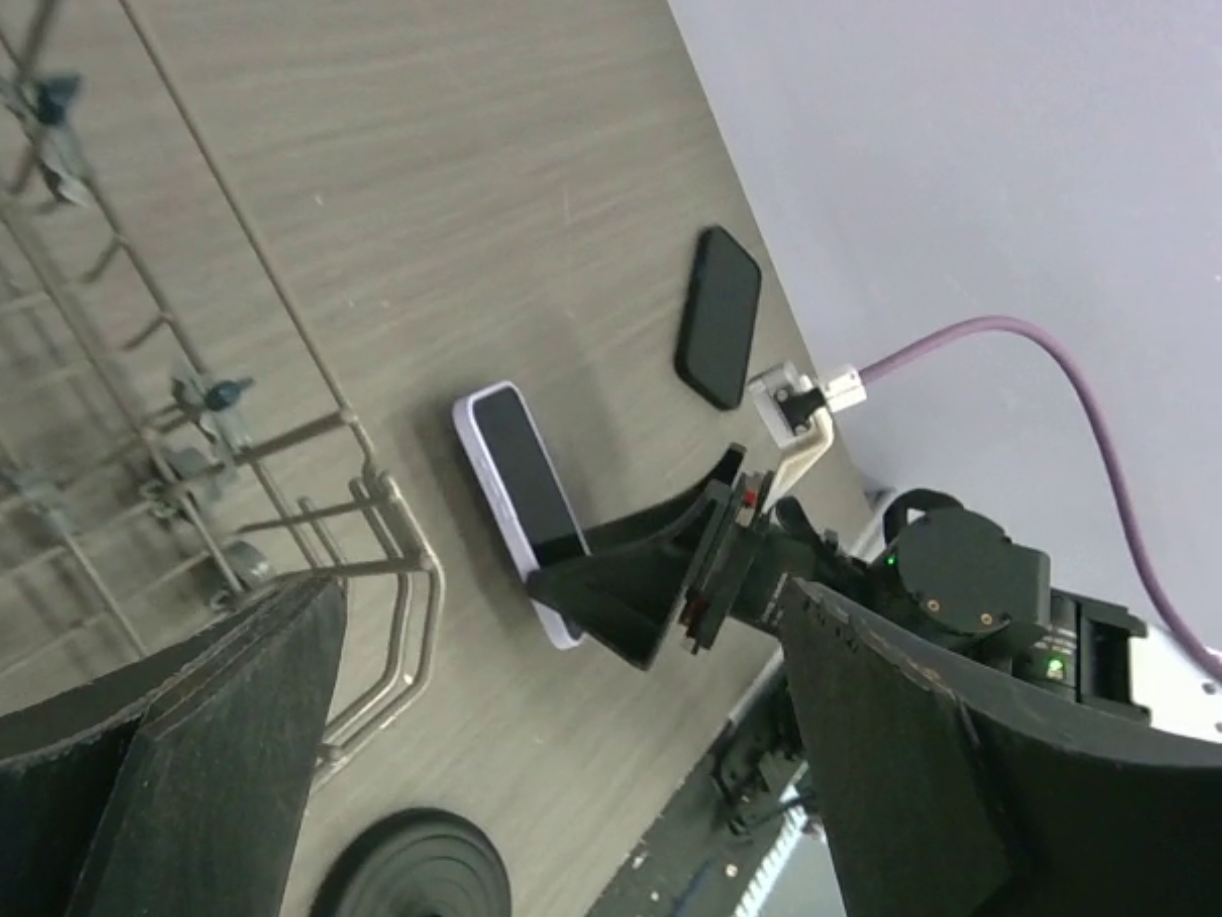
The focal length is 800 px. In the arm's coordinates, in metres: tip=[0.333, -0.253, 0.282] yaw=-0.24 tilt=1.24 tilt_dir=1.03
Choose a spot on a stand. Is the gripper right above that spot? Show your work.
Stand: pixel (417, 893)
Spot straight below the gripper: (160, 644)
Gap right in the picture ≈ 0.127 m
Gap up in the picture ≈ -0.116 m
Picture right, in the arm's axes = (cos(yaw), sin(yaw)) = (cos(-0.24), sin(-0.24)) = (0.971, -0.238)
Picture up, in the arm's axes = (-sin(yaw), cos(yaw)) = (0.238, 0.971)
Move = gap right × picture right + gap up × picture up = 0.127 × (0.971, -0.238) + (-0.116) × (0.238, 0.971) = (0.096, -0.143) m
New position = tip + move = (0.333, -0.253) + (0.096, -0.143) = (0.429, -0.396) m
Distance to move = √(0.096² + (-0.143)²) = 0.172 m
Lined up (within 0.02 m)? 0.172 ≥ 0.02, so no
